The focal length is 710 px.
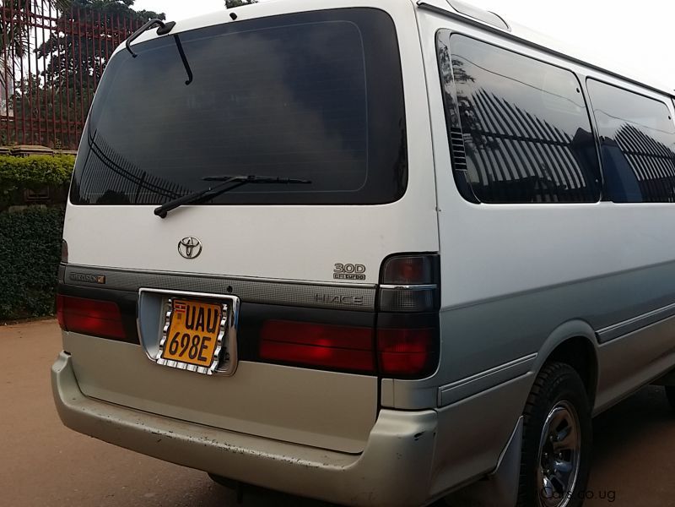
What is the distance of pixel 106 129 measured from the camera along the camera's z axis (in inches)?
120

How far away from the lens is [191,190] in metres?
2.65

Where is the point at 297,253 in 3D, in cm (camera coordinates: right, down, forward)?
(-13, 0, 238)

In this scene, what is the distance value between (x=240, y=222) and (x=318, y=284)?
0.39m

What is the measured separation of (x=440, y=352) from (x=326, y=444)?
0.49m

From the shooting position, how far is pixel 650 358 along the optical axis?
3959mm

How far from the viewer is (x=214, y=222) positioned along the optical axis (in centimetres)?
255

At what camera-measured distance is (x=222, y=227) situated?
8.31 ft

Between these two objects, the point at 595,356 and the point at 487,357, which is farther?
the point at 595,356

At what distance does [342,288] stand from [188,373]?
0.71m

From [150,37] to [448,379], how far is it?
191cm

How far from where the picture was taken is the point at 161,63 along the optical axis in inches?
115

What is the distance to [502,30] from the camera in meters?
2.82

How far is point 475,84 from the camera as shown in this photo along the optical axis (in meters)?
2.62

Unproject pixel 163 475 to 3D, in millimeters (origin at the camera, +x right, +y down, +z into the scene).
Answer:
(-910, 1157, 3703)

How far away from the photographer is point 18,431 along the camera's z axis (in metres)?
4.35

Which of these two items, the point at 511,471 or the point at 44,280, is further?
the point at 44,280

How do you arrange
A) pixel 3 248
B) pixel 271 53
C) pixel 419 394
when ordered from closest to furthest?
1. pixel 419 394
2. pixel 271 53
3. pixel 3 248

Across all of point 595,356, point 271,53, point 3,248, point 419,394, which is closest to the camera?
point 419,394

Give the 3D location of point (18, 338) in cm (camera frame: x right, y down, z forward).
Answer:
(-300, 80, 667)

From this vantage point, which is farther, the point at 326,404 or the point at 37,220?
the point at 37,220

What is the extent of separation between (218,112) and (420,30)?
822 millimetres

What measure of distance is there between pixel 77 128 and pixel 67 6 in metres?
1.51
